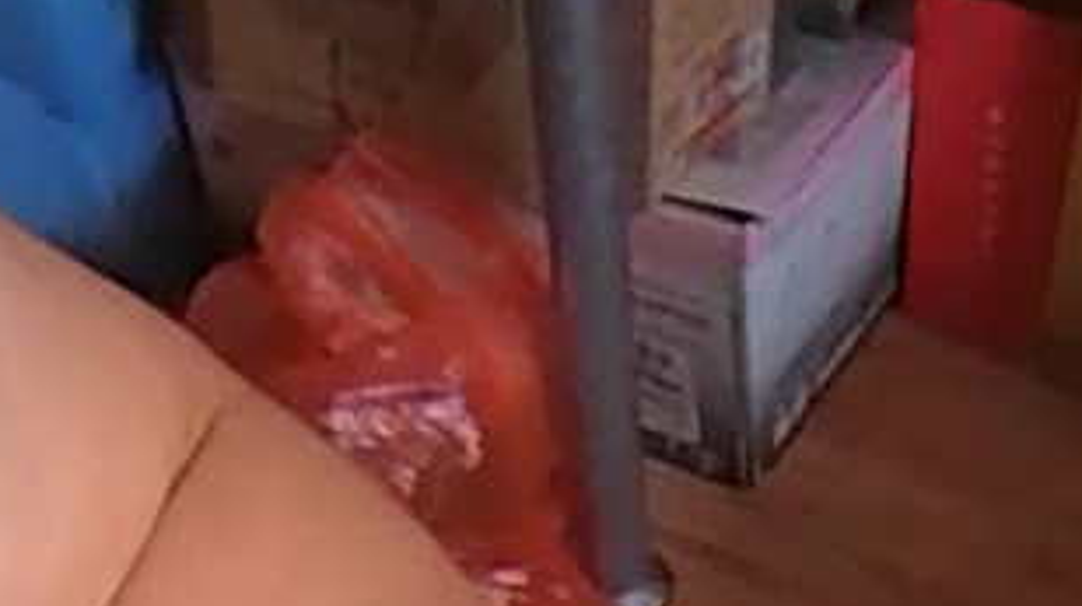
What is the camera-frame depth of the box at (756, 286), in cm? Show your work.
Opposite edges: (911, 51), (641, 424)
True span across the line of sight ≈ 26.5 cm
Span in pixels = √((911 − 641)² + (424 − 51)²) = 460 px
Focal length ≈ 1980 px
Depth = focal length × true span ÷ span in pixels = 1980 × 26.5 ÷ 460 = 114.1 cm
